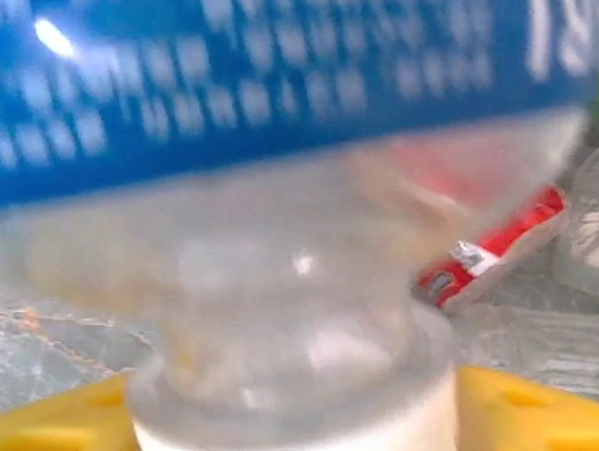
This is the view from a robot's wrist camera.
[request] What's the distance to point (150, 442) from the camera position in centimetres?
[reply] 6.5
[request] In this picture, how far from the camera is point (142, 435) in centimetres?
[reply] 6.7
[request] Which is at a greater distance from the camera, point (358, 283) or point (106, 357)?
[reply] point (106, 357)
[request] How far away does point (155, 258) sit from the point where this was shot in centimetres?
[reply] 5.7
